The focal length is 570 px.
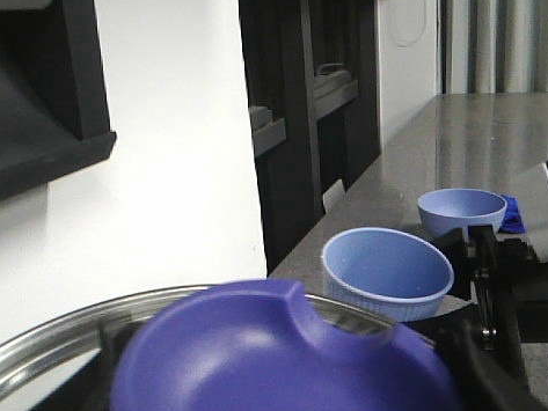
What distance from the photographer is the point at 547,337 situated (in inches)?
14.24

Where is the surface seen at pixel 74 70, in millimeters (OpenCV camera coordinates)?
(-146, -99, 425)

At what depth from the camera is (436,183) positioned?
1315 mm

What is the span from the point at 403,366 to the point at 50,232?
1.553 ft

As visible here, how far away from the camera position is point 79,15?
42.2cm

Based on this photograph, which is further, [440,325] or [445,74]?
[445,74]

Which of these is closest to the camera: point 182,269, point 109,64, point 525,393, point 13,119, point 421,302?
point 525,393

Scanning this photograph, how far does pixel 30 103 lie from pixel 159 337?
39.2 centimetres

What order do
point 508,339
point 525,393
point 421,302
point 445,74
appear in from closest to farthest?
point 525,393 < point 508,339 < point 421,302 < point 445,74

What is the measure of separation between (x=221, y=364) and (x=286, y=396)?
0.012m

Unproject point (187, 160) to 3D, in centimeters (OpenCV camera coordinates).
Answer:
(-10.6, -5.5, 69.8)

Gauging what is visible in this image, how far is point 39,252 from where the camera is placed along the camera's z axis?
19.82 inches

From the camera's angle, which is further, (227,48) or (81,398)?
(227,48)

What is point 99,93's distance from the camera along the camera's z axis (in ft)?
1.476

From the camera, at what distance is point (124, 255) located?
60.4 cm

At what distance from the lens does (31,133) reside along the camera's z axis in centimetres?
42.0

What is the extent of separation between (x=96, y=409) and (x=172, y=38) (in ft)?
2.018

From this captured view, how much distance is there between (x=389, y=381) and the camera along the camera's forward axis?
9.1 cm

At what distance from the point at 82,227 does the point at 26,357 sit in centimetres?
39.0

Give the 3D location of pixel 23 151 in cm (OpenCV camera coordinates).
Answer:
(-17.4, -3.8, 40.6)

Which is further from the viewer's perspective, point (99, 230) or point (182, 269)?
point (182, 269)

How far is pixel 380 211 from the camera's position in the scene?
1.170 m
